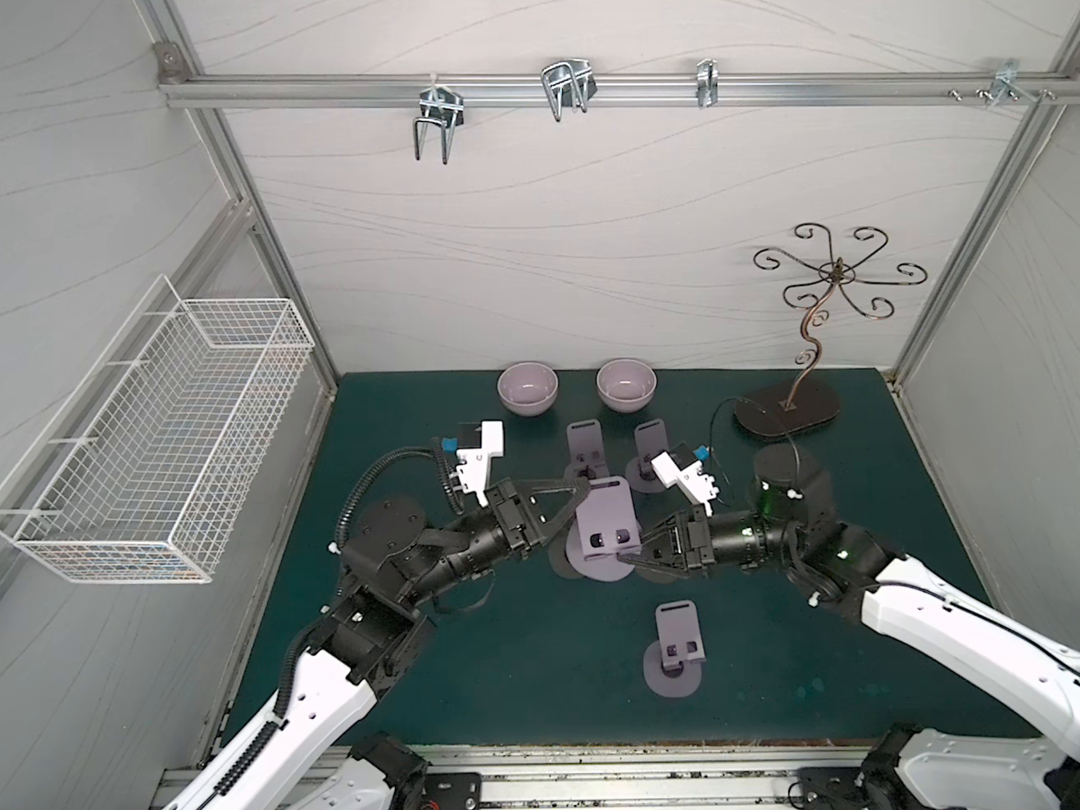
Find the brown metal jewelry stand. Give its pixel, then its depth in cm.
(775, 411), 116.5 cm
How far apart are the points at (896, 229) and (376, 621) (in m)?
0.97
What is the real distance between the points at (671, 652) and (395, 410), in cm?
70.4
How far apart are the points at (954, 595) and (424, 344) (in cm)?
101.8
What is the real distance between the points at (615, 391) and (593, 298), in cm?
18.5
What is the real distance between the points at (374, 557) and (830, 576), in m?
0.41
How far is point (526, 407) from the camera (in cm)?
113.1
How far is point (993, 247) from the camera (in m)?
1.01
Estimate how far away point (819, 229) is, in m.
1.02
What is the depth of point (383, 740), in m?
0.68
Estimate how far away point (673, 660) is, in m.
0.81
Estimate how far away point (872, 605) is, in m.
0.53
